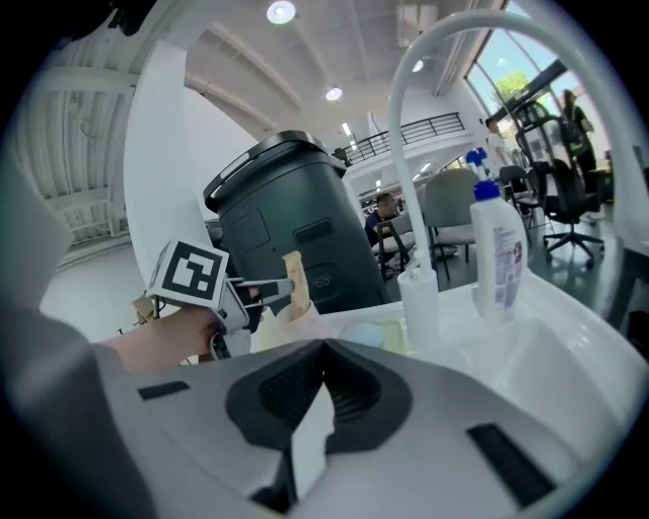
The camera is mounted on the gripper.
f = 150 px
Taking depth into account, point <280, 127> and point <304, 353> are 644.4 cm apart.
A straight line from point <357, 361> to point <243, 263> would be 58.4 cm long.
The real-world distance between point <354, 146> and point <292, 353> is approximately 633.9 cm.
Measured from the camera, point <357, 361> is 7.1 cm away.
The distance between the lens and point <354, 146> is 473.4 cm.
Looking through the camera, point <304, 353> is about 8.3 cm away.
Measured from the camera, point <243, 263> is 54.8 cm away.
